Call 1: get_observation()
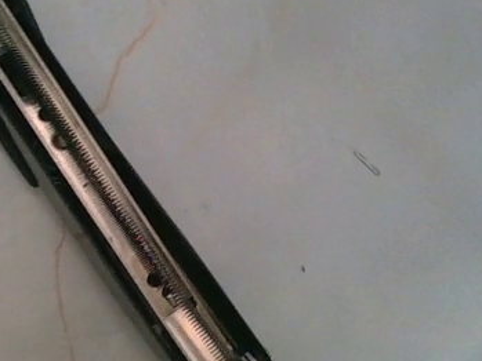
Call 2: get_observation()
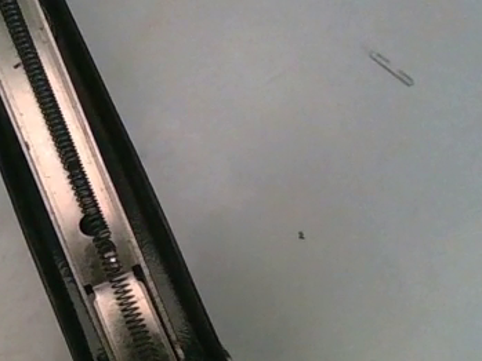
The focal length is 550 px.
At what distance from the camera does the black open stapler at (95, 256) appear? About 86 millimeters from the camera.
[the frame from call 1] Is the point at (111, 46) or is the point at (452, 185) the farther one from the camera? Farther: the point at (452, 185)
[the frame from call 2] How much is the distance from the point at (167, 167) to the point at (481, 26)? Looks like 87 millimeters.
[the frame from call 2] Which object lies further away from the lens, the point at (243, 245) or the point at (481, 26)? The point at (481, 26), it's more distant.
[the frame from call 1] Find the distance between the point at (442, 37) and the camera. Close to 232 millimeters.
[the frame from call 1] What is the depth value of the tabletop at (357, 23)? Approximately 221 millimeters.
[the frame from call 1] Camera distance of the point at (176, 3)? Its depth is about 198 millimeters.
